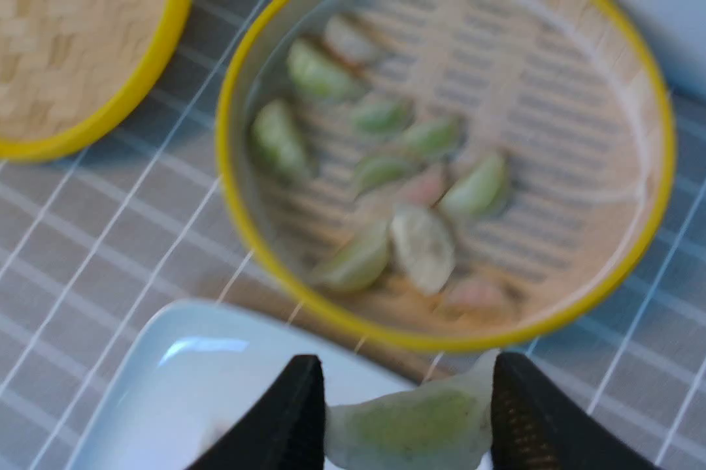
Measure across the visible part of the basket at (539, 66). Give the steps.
True size ~ 25.4 cm
Opposite edges: (221, 175), (672, 175)
Size in the image = 672 - 221 = 451 px
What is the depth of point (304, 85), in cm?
37.4
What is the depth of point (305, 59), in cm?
37.4
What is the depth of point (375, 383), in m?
0.37
